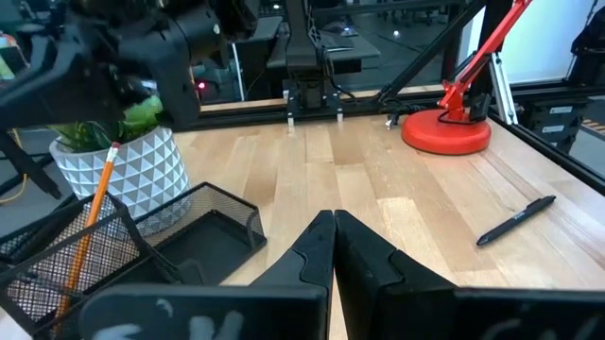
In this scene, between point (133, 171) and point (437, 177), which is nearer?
point (133, 171)

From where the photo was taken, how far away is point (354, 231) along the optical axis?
8.7cm

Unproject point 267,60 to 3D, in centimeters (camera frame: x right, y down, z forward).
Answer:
(-11.9, -35.8, 97.2)

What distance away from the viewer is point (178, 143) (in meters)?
0.634

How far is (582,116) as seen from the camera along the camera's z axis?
2.212ft

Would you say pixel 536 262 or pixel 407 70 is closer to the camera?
pixel 536 262

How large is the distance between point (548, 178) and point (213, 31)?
0.470 meters

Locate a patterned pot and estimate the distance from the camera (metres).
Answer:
(124,165), 0.339 metres

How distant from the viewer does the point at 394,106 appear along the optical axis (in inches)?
25.30

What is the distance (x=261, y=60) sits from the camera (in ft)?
3.131

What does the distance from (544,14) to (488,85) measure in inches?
35.58

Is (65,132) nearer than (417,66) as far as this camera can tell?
Yes

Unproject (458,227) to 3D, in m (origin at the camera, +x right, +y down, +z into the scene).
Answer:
(0.179, 0.063, 0.355)

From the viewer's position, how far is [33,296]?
238mm

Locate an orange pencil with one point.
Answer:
(90, 222)

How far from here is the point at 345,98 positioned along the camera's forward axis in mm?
707

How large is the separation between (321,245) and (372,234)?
0.016 metres

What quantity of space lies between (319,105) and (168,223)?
40.7cm

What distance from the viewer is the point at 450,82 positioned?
1.724 feet
